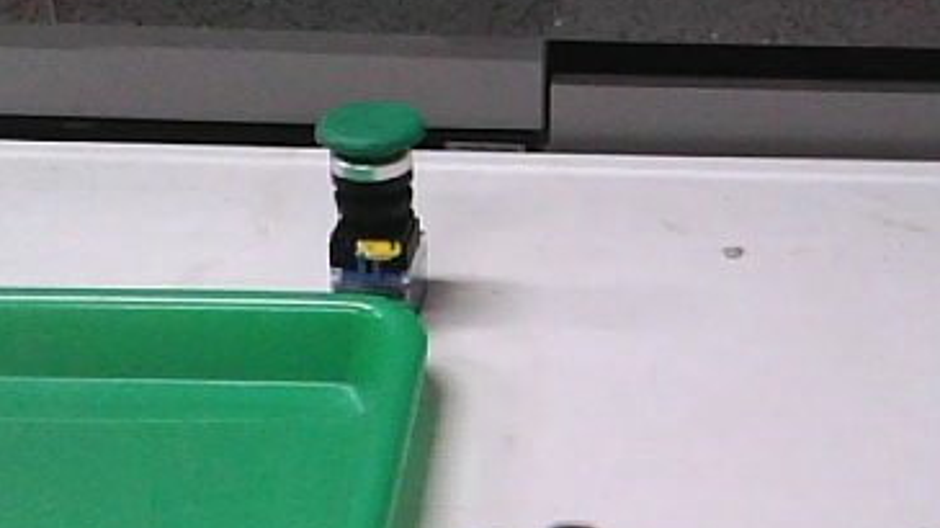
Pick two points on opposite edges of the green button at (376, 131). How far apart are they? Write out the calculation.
Physical size ≈ 3.6 cm
Edge pixels: (318, 131), (423, 131)
Size in the image = 423 − 318 = 105 px
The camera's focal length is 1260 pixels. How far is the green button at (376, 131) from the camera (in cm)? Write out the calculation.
Depth = focal length × physical size ÷ size in the image = 1260 × 3.6 ÷ 105 = 43.2 cm
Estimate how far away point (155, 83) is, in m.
0.60
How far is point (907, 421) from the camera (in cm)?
41.7
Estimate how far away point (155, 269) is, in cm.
51.0
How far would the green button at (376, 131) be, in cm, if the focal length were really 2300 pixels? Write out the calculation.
Depth = focal length × physical size ÷ size in the image = 2300 × 3.6 ÷ 105 = 78.9 cm
